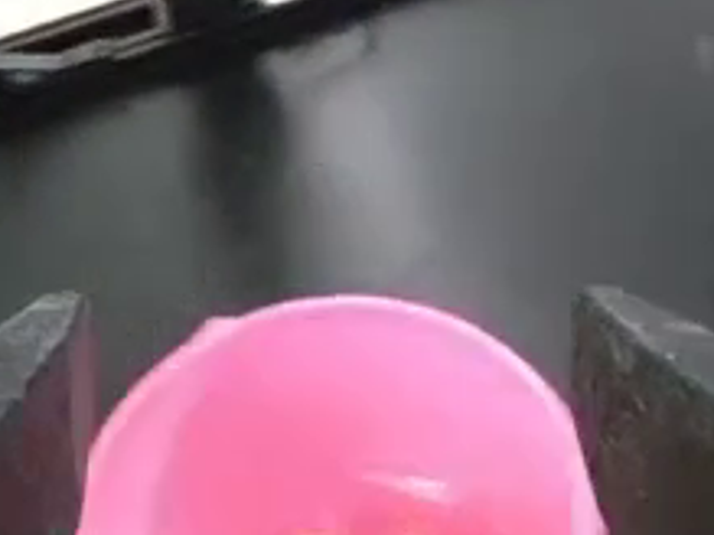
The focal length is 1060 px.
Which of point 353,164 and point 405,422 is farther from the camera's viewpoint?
point 353,164

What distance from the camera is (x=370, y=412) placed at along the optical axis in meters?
0.366

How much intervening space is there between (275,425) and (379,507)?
5.1 cm

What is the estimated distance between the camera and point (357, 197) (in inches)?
21.35

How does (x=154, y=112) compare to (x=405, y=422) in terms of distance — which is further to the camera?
(x=154, y=112)

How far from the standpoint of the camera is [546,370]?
17.92 inches

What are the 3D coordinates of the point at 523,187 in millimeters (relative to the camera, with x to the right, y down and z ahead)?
(79, -40, 526)

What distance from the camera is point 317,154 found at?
569 mm

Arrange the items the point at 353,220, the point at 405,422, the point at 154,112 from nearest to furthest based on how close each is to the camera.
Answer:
the point at 405,422 < the point at 353,220 < the point at 154,112

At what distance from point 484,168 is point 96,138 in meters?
0.230

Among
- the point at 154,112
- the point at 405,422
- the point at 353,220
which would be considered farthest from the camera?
the point at 154,112

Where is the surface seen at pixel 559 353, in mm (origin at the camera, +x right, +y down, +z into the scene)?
(82, 35, 459)

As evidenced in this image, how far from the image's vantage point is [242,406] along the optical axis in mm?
357

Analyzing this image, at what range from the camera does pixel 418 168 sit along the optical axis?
1.803 feet

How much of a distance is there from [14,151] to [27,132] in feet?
0.056

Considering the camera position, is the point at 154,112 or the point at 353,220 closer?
the point at 353,220

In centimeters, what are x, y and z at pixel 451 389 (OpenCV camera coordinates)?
(2.8, 3.7, 34.2)

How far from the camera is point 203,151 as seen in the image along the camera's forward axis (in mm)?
588

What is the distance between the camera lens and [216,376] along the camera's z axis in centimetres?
34.7

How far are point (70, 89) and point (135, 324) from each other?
205 mm

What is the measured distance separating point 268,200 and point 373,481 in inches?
8.15

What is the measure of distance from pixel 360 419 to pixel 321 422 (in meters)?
0.013

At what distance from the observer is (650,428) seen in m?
0.093
